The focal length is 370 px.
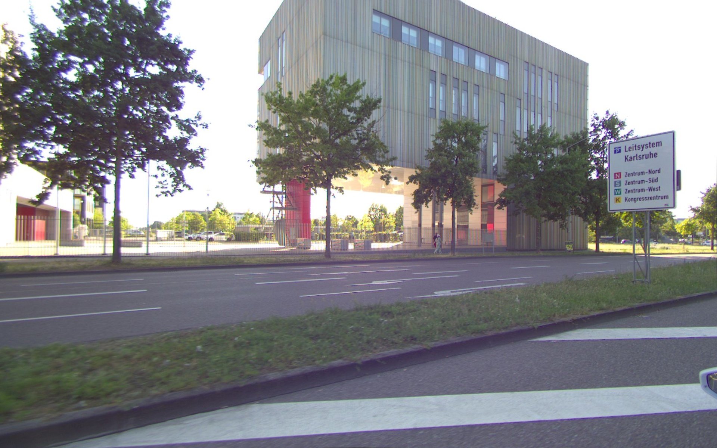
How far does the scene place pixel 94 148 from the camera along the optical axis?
51.1 ft

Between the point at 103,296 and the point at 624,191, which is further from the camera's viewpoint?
the point at 624,191

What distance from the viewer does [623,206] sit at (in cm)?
1060

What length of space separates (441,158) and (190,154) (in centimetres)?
1465

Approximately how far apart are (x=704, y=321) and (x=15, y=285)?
16.2 metres

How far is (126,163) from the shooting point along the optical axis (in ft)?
59.2

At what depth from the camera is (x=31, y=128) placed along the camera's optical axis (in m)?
13.3

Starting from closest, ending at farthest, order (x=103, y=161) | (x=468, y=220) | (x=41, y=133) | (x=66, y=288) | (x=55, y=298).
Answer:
(x=55, y=298) → (x=66, y=288) → (x=41, y=133) → (x=103, y=161) → (x=468, y=220)

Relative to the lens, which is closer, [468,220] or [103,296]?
[103,296]

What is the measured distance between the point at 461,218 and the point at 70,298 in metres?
40.8

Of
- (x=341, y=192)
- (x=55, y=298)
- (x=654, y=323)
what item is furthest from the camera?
(x=341, y=192)

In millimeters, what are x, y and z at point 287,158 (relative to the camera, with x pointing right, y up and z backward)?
(-3982, 3511, -19803)

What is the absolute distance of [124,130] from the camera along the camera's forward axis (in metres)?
15.6

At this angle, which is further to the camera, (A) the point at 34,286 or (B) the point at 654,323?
(A) the point at 34,286

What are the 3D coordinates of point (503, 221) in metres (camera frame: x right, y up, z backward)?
(15.35, 0.54, -39.51)

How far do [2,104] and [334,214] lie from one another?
5915 cm

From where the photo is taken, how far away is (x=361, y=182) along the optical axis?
43.2m

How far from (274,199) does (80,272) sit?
29577 millimetres

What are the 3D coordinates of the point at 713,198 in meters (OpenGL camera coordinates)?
(49.71, 3.90, -51.96)

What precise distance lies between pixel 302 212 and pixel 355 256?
19.7 metres

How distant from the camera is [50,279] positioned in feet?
38.7

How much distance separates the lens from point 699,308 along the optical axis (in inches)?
290

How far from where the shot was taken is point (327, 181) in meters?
20.8
